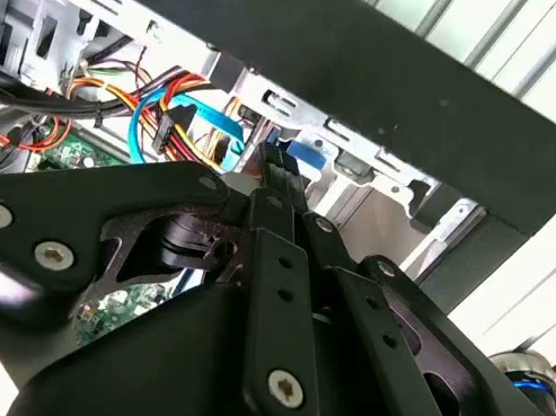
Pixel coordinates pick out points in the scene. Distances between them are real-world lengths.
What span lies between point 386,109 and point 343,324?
0.09m

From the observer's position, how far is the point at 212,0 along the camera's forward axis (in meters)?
0.14

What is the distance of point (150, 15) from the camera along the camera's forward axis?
0.490 feet

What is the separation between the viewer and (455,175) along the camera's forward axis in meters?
0.16

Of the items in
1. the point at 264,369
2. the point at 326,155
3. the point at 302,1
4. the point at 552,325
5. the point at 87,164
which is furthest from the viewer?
the point at 552,325

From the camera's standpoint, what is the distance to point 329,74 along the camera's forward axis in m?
0.15

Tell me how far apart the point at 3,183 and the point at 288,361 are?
5.7 cm

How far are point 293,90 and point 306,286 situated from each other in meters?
0.09

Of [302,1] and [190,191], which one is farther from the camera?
[302,1]

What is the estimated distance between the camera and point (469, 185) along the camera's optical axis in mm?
163

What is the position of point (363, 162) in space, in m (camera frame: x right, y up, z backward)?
(0.034, 0.018, -0.182)

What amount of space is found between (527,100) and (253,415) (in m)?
0.33

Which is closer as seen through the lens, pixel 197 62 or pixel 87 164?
pixel 197 62

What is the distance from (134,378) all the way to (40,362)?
0.051ft

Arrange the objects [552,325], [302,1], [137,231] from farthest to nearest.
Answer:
[552,325] > [302,1] > [137,231]

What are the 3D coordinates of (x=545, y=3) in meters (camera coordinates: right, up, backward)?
(0.169, 0.129, -0.291)

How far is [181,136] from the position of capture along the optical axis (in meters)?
0.18

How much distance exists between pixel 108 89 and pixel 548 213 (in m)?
0.25

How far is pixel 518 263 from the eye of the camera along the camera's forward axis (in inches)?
14.91

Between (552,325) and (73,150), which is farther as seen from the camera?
(552,325)

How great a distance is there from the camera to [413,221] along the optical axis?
6.96 inches

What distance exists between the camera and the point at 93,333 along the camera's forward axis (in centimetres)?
43.5

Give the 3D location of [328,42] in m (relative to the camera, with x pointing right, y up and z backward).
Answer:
(0.016, 0.054, -0.145)
